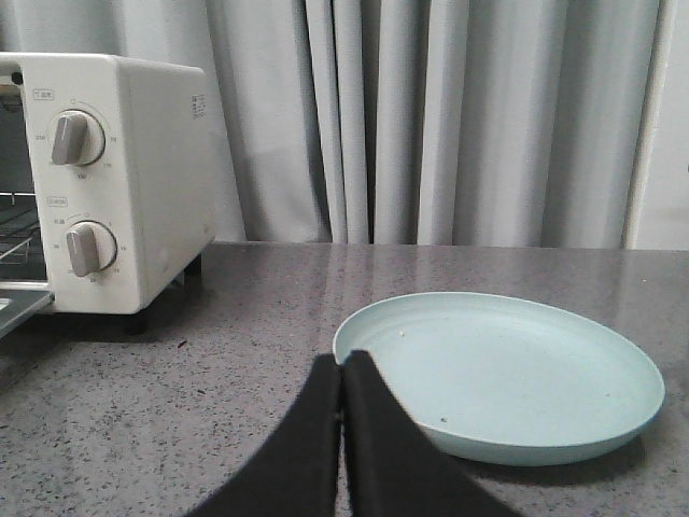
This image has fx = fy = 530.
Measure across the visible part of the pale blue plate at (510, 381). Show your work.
True span ≈ 18.3 cm
Edges: (335, 354), (660, 405)
Span in the image = sqrt((660 - 335)^2 + (405 - 354)^2) = 329 px
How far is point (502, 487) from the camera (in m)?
0.258
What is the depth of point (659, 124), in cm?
63.8
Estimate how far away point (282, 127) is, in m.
0.675
